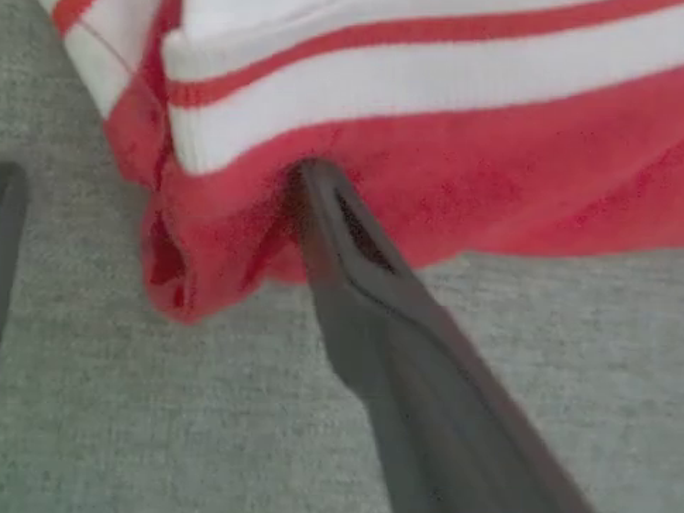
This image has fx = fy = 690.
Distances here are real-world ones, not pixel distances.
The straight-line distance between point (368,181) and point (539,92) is 2.8 cm.
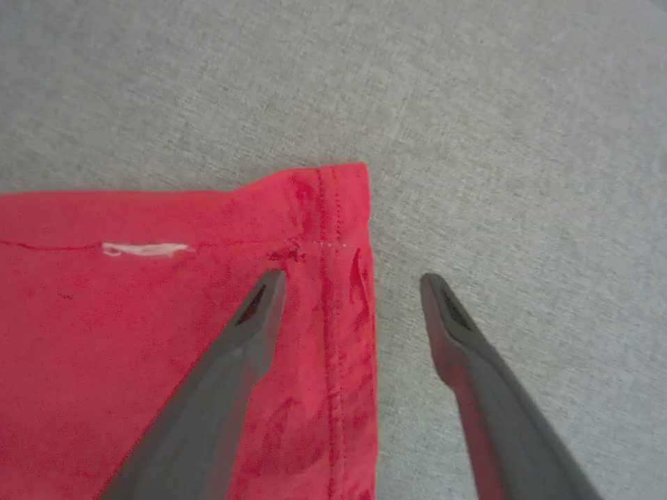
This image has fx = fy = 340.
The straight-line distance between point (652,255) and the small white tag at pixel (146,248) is 21.1 cm.
